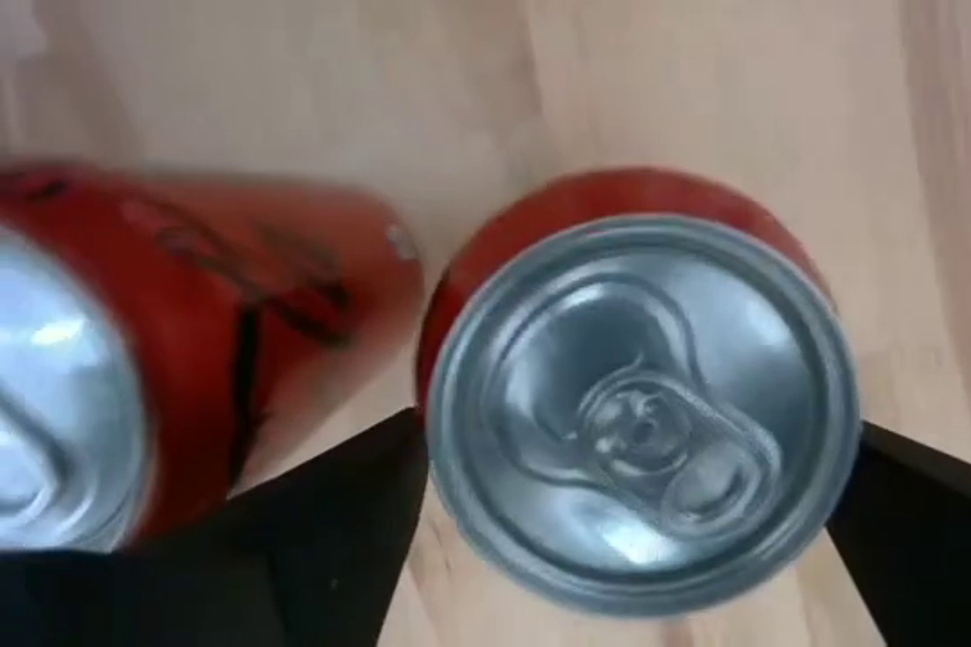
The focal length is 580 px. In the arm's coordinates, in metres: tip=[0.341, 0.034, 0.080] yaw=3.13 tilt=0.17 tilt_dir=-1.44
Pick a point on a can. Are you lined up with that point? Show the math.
Can: at (637, 396)
Spot straight below the gripper: (623, 426)
Gap right in the image ≈ 0.000 m
Gap up in the image ≈ 0.014 m
Image right, in the arm's axes = (cos(yaw), sin(yaw)) = (cos(3.13), sin(3.13)) = (-1.000, 0.012)
Image up, in the arm's axes = (-sin(yaw), cos(yaw)) = (-0.012, -1.000)
Move = gap right × image right + gap up × image up = 0.000 × (-1.000, 0.012) + 0.014 × (-0.012, -1.000) = (0.000, -0.014) m
New position = tip + move = (0.341, 0.034) + (0.000, -0.014) = (0.341, 0.020) m
Distance to move = √(0.000² + (-0.014)²) = 0.014 m
Lined up (within 0.02 m)? 0.014 < 0.02, so yes
